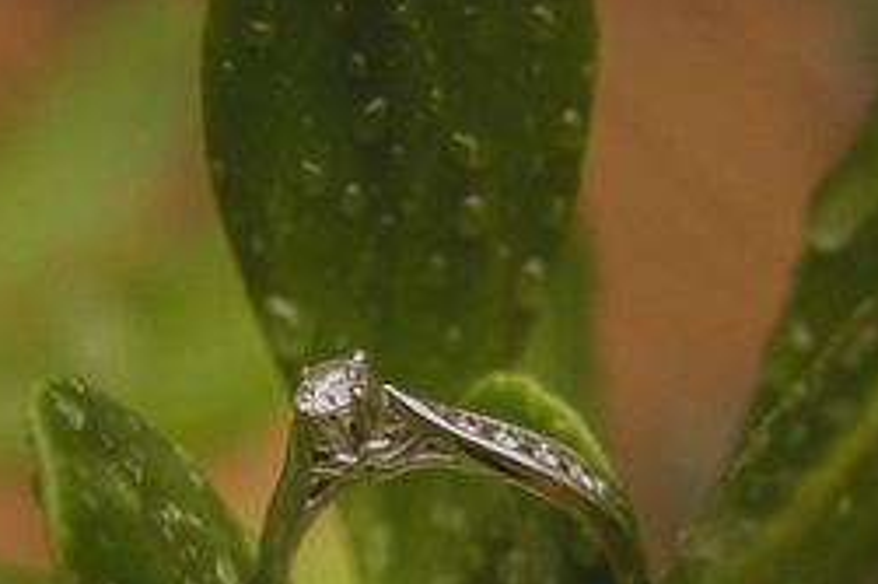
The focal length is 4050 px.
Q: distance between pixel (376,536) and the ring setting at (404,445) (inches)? 1.0 inches
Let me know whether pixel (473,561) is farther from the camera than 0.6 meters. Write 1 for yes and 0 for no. 0
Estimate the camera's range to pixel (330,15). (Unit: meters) 0.222 meters
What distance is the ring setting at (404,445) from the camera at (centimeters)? 21.4 centimeters
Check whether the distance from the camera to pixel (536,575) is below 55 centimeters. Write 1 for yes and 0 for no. 1
